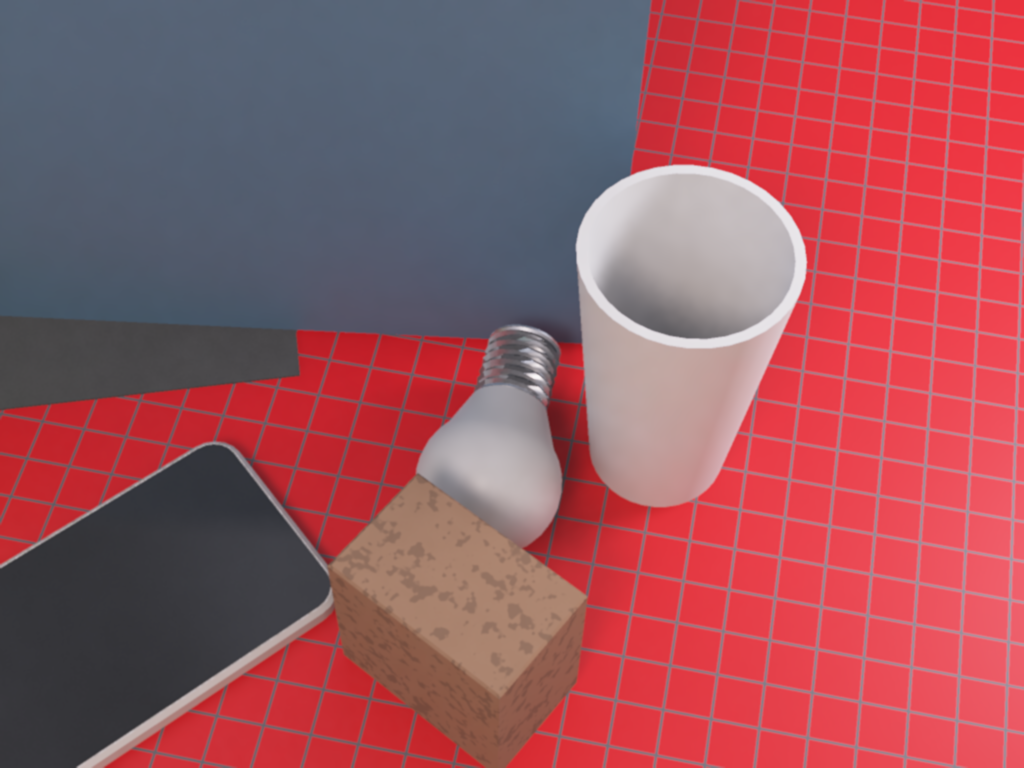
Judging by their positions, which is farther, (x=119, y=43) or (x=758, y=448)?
(x=758, y=448)

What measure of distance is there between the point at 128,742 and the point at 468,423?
143mm

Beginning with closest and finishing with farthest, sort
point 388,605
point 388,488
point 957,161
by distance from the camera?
1. point 388,605
2. point 388,488
3. point 957,161

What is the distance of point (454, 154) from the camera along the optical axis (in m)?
0.490

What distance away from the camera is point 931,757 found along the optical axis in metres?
0.492

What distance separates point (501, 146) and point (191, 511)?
0.522 feet

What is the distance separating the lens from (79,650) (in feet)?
1.636

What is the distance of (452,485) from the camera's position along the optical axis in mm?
495

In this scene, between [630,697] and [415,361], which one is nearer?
[630,697]

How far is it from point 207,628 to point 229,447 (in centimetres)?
6.7

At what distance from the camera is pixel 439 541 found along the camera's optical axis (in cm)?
45.8

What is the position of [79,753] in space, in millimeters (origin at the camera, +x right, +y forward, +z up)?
(-131, 481, -112)

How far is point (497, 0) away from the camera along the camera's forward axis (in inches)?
17.15

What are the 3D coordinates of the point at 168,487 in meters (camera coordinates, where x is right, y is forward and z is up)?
(-0.115, 0.530, -0.035)

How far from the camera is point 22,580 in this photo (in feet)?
1.677

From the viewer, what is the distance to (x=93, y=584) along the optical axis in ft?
1.676

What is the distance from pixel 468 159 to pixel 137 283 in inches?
5.43
